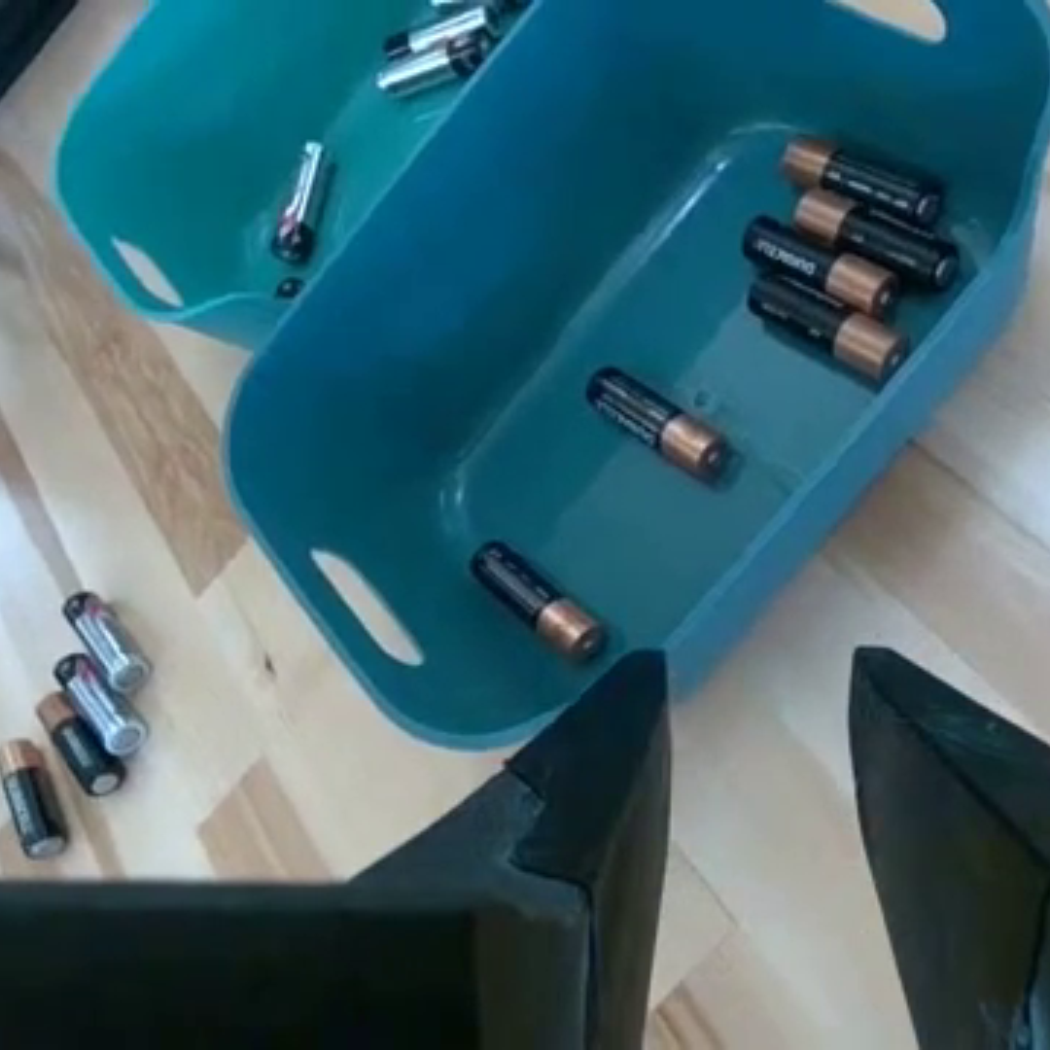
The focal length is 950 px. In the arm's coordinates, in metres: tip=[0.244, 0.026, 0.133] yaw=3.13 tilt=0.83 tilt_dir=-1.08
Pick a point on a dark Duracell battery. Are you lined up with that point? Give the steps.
Dark Duracell battery: pixel (511, 578)
Spot straight below the gripper: (976, 790)
Offset right in the picture ≈ -0.124 m
Offset up in the picture ≈ 0.064 m
Picture right, in the arm's axes = (cos(yaw), sin(yaw)) = (cos(3.13), sin(3.13)) = (-1.000, 0.012)
Picture up, in the arm's axes = (-sin(yaw), cos(yaw)) = (-0.012, -1.000)
Move = offset right × picture right + offset up × picture up = -0.124 × (-1.000, 0.012) + 0.064 × (-0.012, -1.000) = (0.123, -0.065) m
Goal = tip + move = (0.244, 0.026) + (0.123, -0.065) = (0.367, -0.039) m
Length of the move = √(0.123² + (-0.065)²) = 0.139 m
Lined up (within 0.02 m)? 0.139 ≥ 0.02, so no
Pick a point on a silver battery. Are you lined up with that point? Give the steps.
Silver battery: pixel (121, 730)
Spot straight below the gripper: (976, 790)
Offset right in the picture ≈ -0.293 m
Offset up in the picture ≈ 0.029 m
Picture right, in the arm's axes = (cos(yaw), sin(yaw)) = (cos(3.13), sin(3.13)) = (-1.000, 0.012)
Picture up, in the arm's axes = (-sin(yaw), cos(yaw)) = (-0.012, -1.000)
Move = offset right × picture right + offset up × picture up = -0.293 × (-1.000, 0.012) + 0.029 × (-0.012, -1.000) = (0.293, -0.033) m
Goal = tip + move = (0.244, 0.026) + (0.293, -0.033) = (0.537, -0.007) m
Length of the move = √(0.293² + (-0.033)²) = 0.295 m
Lined up (within 0.02 m)? 0.295 ≥ 0.02, so no
